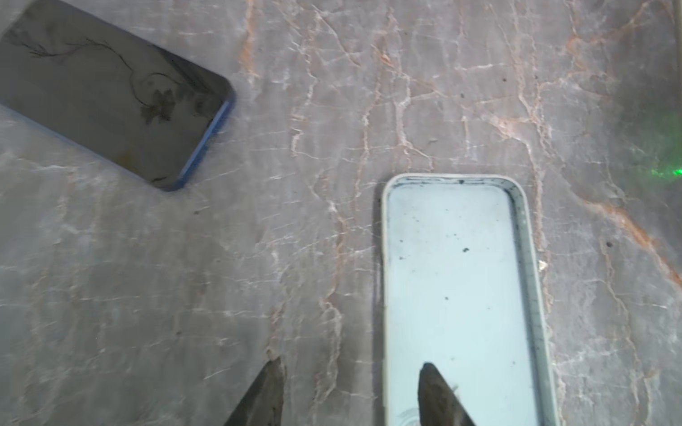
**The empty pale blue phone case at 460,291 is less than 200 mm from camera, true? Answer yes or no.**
Yes.

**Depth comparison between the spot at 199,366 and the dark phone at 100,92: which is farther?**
The dark phone at 100,92 sits farther back.

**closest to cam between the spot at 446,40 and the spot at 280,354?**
Should be the spot at 280,354.

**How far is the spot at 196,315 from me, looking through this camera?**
Maybe 154 mm.

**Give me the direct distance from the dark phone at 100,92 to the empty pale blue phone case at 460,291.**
My estimate is 226 mm.

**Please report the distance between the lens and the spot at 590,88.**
Its depth is about 174 mm.

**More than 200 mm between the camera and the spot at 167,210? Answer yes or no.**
No.

